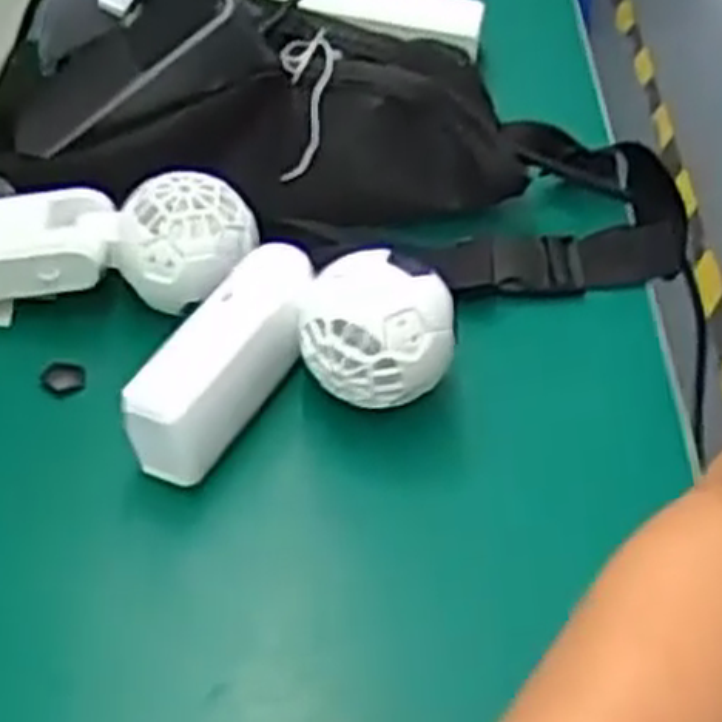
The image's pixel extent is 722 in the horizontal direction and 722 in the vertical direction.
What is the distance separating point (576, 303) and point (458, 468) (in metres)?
0.107

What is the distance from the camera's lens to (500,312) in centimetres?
53.7

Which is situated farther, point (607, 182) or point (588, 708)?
point (607, 182)

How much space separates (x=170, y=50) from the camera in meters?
0.534

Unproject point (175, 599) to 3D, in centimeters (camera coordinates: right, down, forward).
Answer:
(-6.9, 8.8, 43.0)

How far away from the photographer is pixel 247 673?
413mm

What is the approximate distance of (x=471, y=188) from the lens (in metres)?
0.571

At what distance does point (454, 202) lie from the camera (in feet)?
1.881

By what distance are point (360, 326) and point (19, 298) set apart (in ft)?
0.549

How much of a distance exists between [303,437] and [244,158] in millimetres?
145

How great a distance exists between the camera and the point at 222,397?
45.2 cm

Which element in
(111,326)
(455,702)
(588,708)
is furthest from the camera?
(111,326)

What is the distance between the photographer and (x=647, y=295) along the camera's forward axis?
555 mm

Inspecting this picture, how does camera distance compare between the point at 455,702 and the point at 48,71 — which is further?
the point at 48,71

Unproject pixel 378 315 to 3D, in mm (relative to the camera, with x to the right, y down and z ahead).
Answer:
(7, -18, 456)

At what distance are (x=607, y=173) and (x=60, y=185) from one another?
0.902 feet

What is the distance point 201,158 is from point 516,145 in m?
0.157

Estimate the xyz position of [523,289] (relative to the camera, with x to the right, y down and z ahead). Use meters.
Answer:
(0.076, -0.034, 0.545)

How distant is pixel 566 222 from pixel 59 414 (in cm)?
26.5

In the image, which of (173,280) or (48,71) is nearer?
(173,280)

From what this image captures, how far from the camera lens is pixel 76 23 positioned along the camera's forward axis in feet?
1.908

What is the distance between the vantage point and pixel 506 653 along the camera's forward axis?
0.435 meters

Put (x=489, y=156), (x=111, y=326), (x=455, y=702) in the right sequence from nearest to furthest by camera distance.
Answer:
(x=455, y=702), (x=111, y=326), (x=489, y=156)
